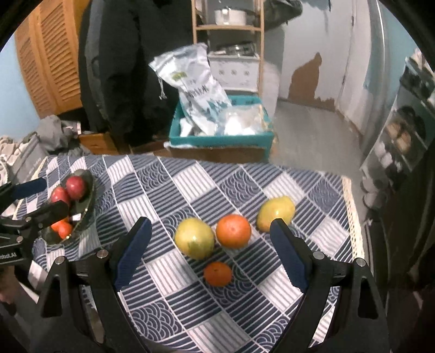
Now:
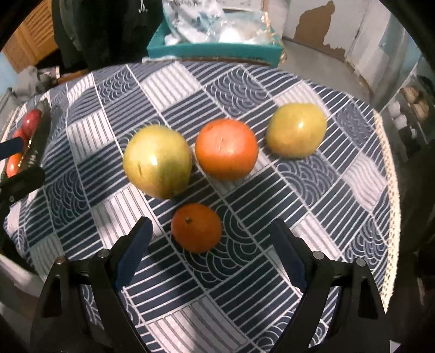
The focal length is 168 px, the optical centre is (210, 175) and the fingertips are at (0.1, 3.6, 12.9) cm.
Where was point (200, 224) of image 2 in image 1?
[221, 271]
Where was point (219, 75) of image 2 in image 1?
[227, 175]
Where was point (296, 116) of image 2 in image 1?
[273, 209]
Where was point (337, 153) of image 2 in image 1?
[307, 221]
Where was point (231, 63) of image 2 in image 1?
[235, 164]
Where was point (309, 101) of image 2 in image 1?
[287, 189]
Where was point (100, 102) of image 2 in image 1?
[142, 188]
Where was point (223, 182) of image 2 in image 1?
[232, 249]
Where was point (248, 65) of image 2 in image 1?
[247, 165]
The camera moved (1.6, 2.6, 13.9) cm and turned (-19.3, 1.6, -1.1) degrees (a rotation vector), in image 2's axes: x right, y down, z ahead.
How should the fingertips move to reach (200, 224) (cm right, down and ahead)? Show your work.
Same point in image 1: (221, 271)
Lens distortion: too large to triangulate
Depth by eye ≈ 13.2 cm
Right of the camera = (x - centre x) · depth / focal length = (200 - 210) · 13.2 / 168 = -0.8 cm
Down from the camera = (y - centre y) · depth / focal length = (224 - 175) · 13.2 / 168 = 3.8 cm
From the fingertips = (right, down, depth) - fingertips = (-0.8, 3.8, 13.2) - (0.1, 3.6, 12.9) = (-0.9, 0.2, 0.3) cm
Between the fingers? yes
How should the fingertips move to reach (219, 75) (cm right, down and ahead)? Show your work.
Same point in image 1: (227, 175)
Lens distortion: too large to triangulate
Depth by eye ≈ 22.0 cm
Right of the camera ≈ 1.4 cm
Down from the camera ≈ -15.2 cm
From the fingertips = (right, down, depth) - fingertips = (1.4, -15.2, 22.0) - (0.1, 3.6, 12.9) = (1.3, -18.8, 9.1) cm
Between the fingers? no
